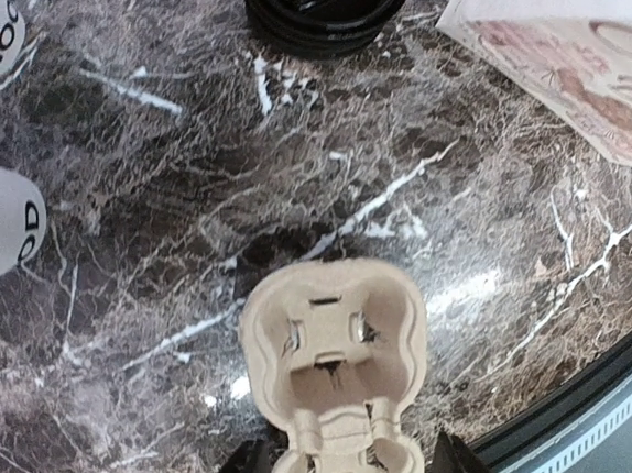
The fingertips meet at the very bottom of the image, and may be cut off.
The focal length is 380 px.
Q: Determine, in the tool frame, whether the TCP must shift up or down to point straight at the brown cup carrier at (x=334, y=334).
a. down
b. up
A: a
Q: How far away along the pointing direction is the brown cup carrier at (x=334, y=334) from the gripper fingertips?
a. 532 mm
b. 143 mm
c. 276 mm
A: b
